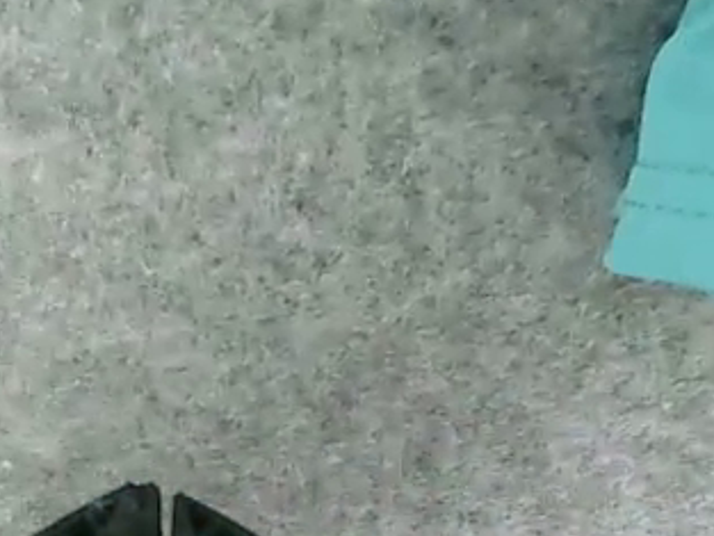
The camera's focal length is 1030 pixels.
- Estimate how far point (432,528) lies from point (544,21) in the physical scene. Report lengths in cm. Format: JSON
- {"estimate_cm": 11.0}
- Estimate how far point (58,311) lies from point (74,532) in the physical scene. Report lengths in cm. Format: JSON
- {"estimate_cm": 8.9}
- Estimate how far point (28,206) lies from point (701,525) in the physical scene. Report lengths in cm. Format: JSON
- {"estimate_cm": 15.6}
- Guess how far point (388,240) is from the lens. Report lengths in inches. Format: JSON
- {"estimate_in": 7.7}
